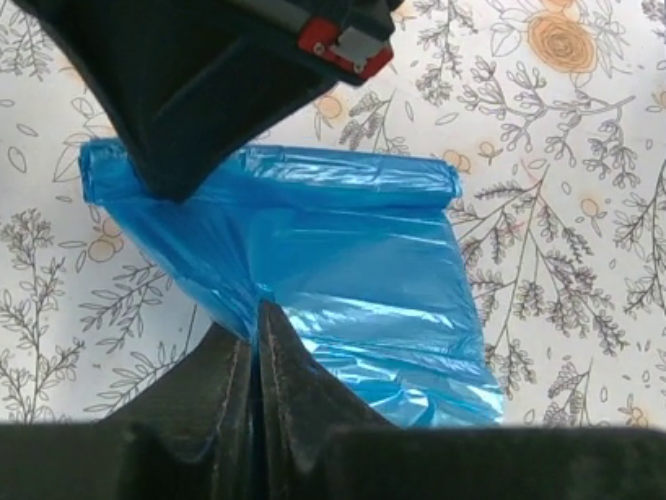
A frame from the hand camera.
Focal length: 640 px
[request] If I'm looking through this camera, how far away is point (624, 126) (cm)?
[reply] About 34 cm
[request] Tell me how far into the scene point (354, 375) sits, measured from the camera. In cm, please.
[reply] About 17 cm
[request] is point (536, 311) closer than 52 cm to the camera
[reply] Yes
[request] Can you measure point (653, 137) to point (188, 425) (cm)?
[reply] About 33 cm
[request] How far away from the viewer does point (653, 137) sit (cm)?
[reply] About 34 cm
[request] More than 50 cm between the camera and point (655, 341)?
[reply] No
[request] Could you tell me how far apart point (310, 166) and point (354, 375) really are (cm)?
[reply] About 7 cm
[request] Give me the depth of point (188, 425). In cm, please.
[reply] About 8 cm
